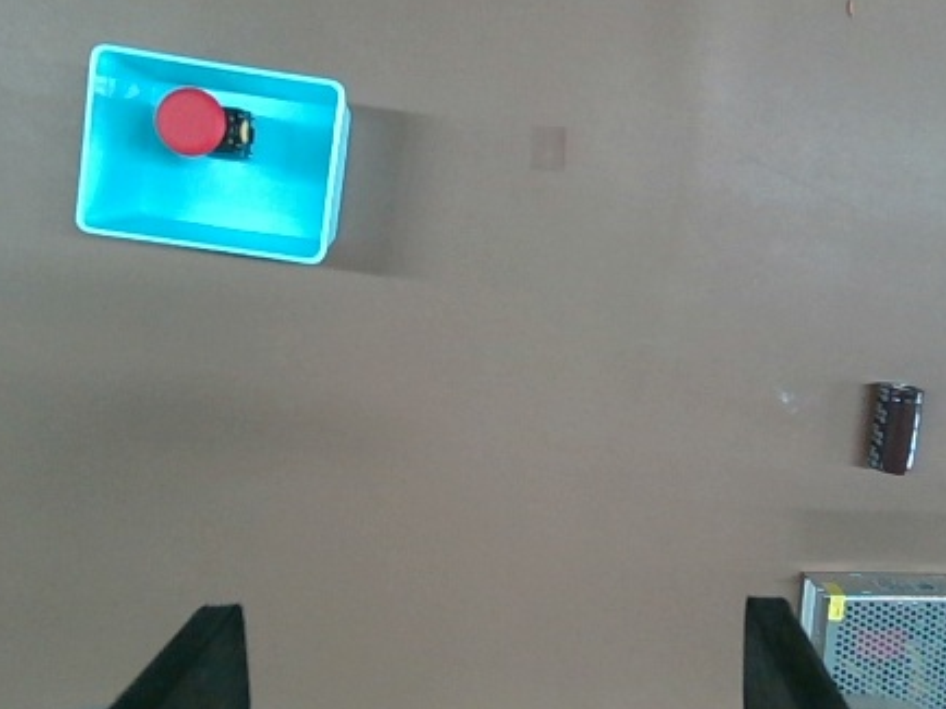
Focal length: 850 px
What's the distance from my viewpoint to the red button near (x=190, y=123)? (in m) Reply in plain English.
The red button near (x=190, y=123) is at a depth of 0.478 meters.
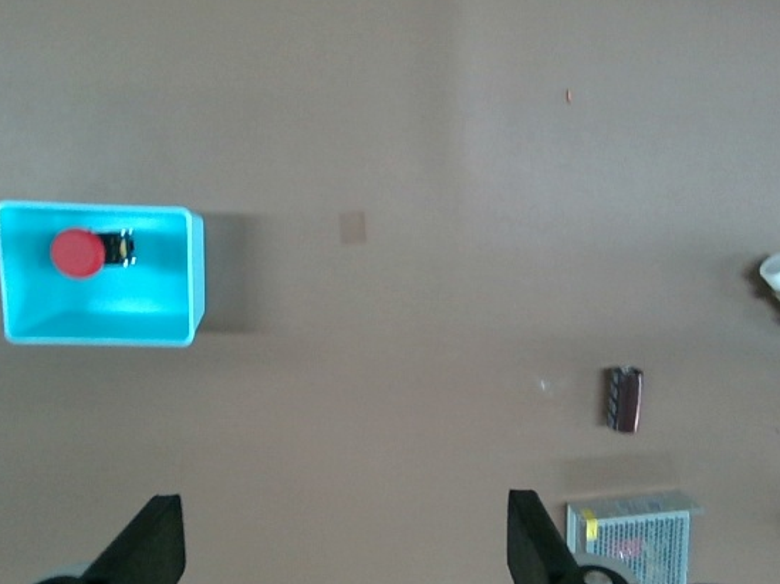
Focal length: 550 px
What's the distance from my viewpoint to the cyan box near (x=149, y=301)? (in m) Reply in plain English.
The cyan box near (x=149, y=301) is at a depth of 0.502 meters.
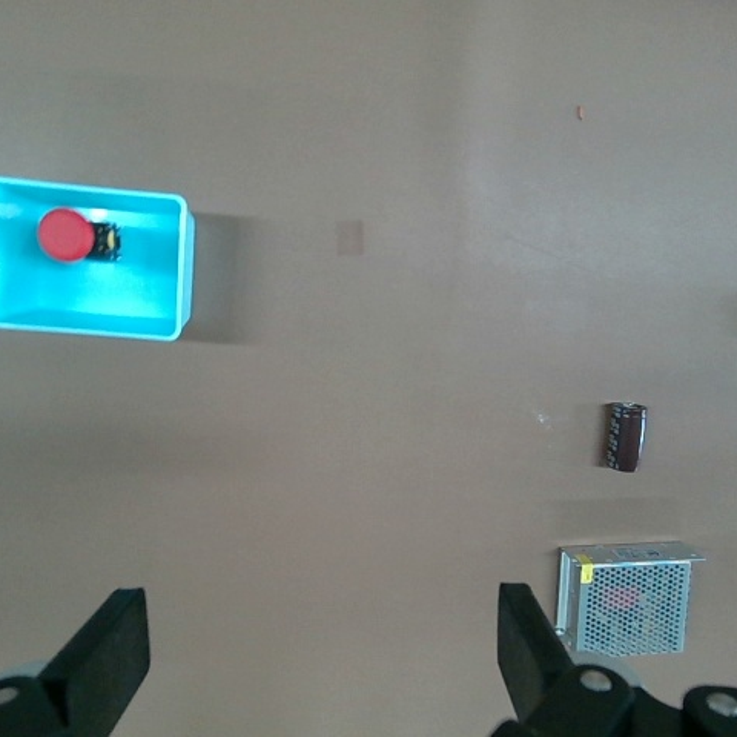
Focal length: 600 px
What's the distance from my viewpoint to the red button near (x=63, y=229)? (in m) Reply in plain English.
The red button near (x=63, y=229) is at a depth of 0.425 meters.
